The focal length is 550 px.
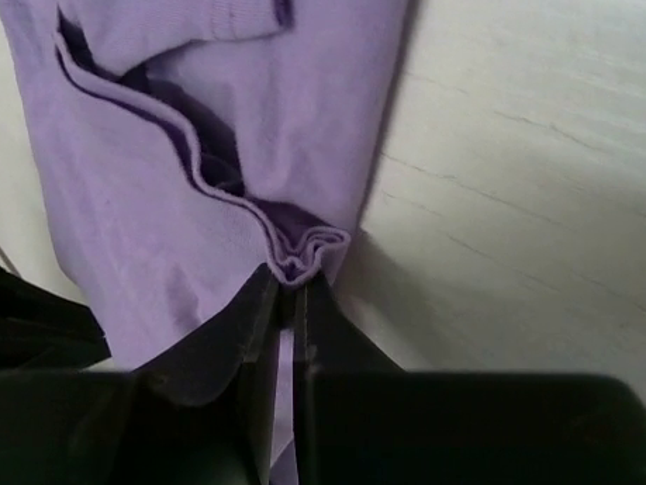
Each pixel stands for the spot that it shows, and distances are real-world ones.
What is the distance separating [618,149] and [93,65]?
0.540ft

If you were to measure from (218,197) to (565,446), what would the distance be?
0.143 meters

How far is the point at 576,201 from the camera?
0.100 meters

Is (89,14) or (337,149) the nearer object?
(337,149)

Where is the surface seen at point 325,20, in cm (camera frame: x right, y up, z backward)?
(0.1, 4.8, -11.7)

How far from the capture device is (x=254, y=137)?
0.488 feet

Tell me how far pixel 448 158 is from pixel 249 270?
0.083 meters

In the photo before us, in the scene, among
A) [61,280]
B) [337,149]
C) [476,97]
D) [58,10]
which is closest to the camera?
[476,97]

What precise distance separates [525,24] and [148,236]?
0.527 ft

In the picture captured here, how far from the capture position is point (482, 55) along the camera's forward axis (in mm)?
102

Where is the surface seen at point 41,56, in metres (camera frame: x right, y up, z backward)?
(-0.121, 0.080, -0.229)

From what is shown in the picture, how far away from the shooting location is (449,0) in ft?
0.335

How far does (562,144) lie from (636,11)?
24 mm

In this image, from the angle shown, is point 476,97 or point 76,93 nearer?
point 476,97

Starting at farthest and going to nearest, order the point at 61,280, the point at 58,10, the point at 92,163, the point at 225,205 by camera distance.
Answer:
1. the point at 61,280
2. the point at 92,163
3. the point at 58,10
4. the point at 225,205

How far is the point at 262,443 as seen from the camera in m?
0.102

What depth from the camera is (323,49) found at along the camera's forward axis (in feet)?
0.397

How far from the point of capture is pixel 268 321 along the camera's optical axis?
0.107 metres

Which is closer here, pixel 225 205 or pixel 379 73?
pixel 379 73

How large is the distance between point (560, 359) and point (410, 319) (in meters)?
0.041

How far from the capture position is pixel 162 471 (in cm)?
4.8

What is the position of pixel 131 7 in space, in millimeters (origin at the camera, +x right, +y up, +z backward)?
(-56, 68, -155)

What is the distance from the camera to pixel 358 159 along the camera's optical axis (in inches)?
5.16
